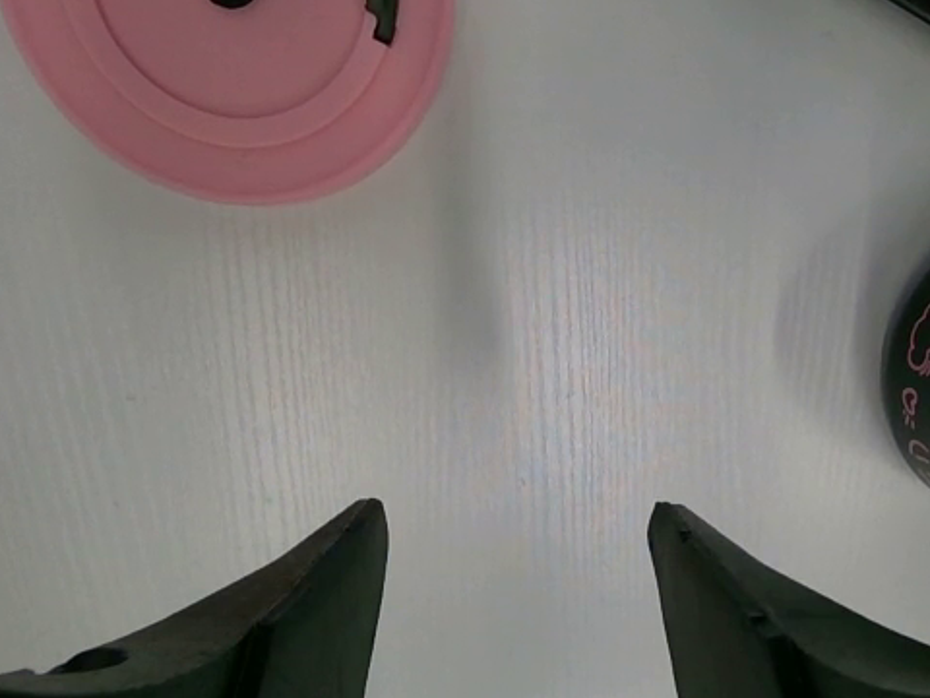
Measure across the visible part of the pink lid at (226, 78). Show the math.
Physical size ≈ 10.9 cm
Endpoints: (39, 78), (438, 78)
Size in the image = 438 − 39 = 399 px
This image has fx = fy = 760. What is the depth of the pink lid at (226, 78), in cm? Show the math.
Distance from the camera = focal length × physical size / size in the image = 760 × 10.9 / 399 = 20.8 cm
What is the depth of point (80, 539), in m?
0.264
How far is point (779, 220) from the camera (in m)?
0.259
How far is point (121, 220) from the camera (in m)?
0.235
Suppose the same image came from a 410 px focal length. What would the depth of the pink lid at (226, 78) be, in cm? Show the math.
Distance from the camera = focal length × physical size / size in the image = 410 × 10.9 / 399 = 11.2 cm
